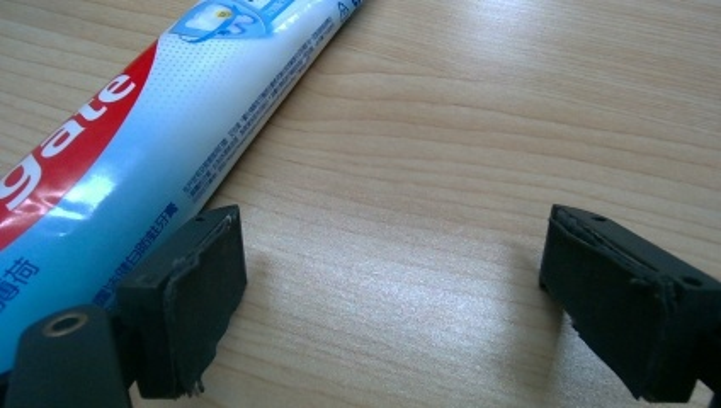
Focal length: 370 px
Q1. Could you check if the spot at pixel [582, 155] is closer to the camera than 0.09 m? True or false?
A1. false

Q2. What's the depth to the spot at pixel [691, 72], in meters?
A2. Looks like 0.141 m.

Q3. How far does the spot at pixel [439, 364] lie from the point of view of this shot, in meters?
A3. Its depth is about 0.095 m.

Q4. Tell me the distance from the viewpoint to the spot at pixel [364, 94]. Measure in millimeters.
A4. I'd say 137 mm.

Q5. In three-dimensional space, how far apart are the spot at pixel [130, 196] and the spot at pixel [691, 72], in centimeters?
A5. Close to 19.5 cm.

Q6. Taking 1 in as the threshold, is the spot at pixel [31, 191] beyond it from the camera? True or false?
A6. true

